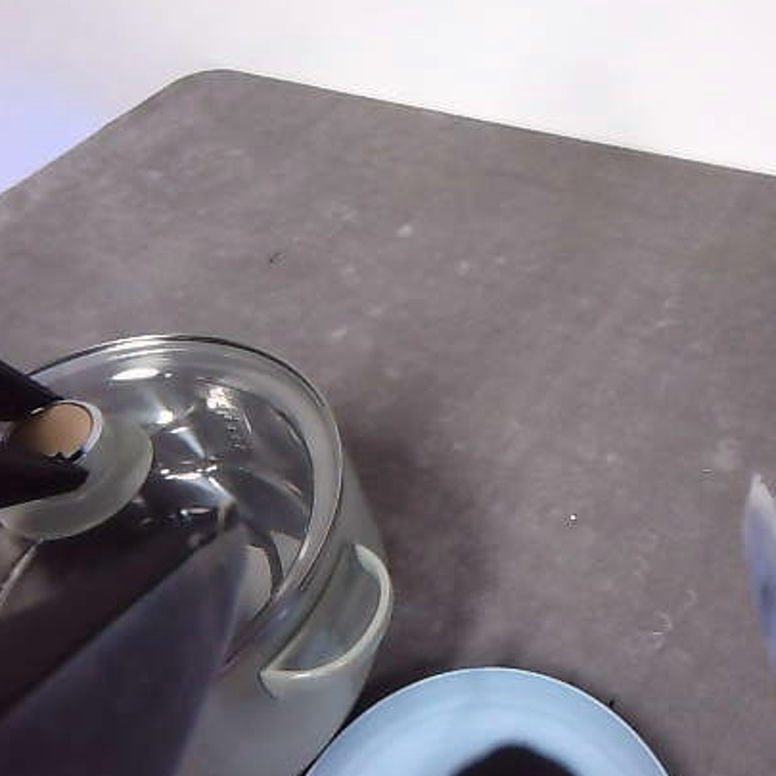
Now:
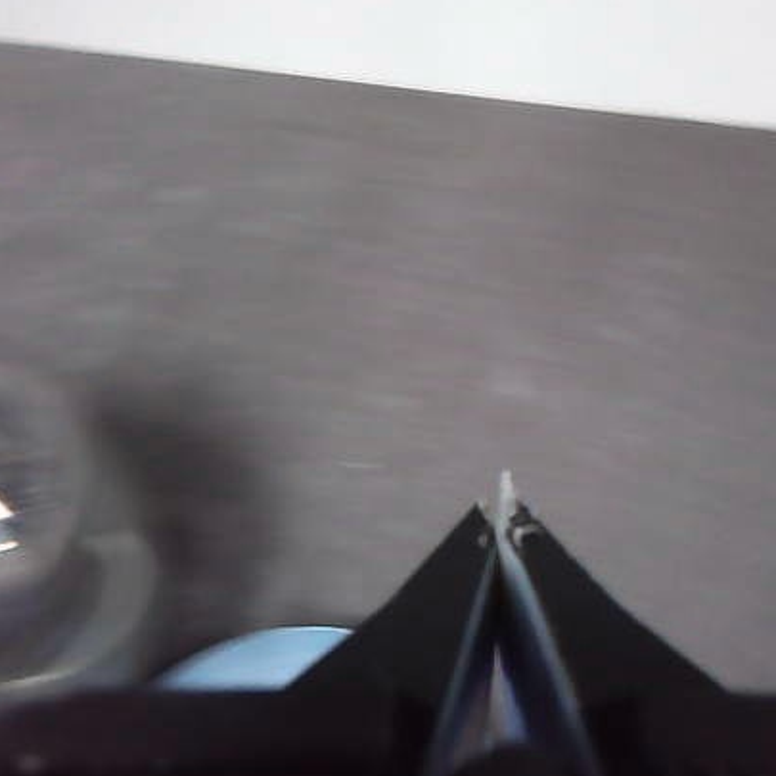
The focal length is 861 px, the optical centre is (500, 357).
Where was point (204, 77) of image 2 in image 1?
[429, 121]
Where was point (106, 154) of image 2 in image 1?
[339, 186]
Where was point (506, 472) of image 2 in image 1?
[716, 542]
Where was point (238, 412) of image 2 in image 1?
[453, 446]
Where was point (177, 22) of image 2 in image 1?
[411, 67]
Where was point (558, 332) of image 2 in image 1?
[772, 406]
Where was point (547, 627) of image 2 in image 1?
on the gripper
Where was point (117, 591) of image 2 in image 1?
[367, 609]
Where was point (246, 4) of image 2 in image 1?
[479, 57]
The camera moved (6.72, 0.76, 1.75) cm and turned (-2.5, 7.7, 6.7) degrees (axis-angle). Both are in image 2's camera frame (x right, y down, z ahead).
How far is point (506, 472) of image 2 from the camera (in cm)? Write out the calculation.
Same point in image 1: (716, 542)
Lens distortion: small
With the camera's turn undone = (716, 542) rotated by (2.5, -7.7, -6.7) degrees = (612, 480)
Shift in x = 612 - 506 = 106 px
Pixels from centre = 612 - 500 = 112 px
Depth = (focal length * move right - pixels from centre * move ahead) / shift = (861 * 6.72 - 112 * 1.75) / 106 = (5785.92 - 196) / 106 = 5589.92 / 106 = 52.7 cm
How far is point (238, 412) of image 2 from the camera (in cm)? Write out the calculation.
Same point in image 1: (453, 446)
Lens distortion: small
With the camera's turn undone = (453, 446) rotated by (2.5, -7.7, -6.7) degrees = (345, 421)
Shift in x = 345 - 238 = 107 px
Pixels from centre = 345 - 500 = -155 px
Depth = (focal length * move right - pixels from centre * move ahead) / shift = (861 * 6.72 - (-155) * 1.75) / 107 = (5785.92 - (-271.25)) / 107 = 6057.17 / 107 = 56.6 cm
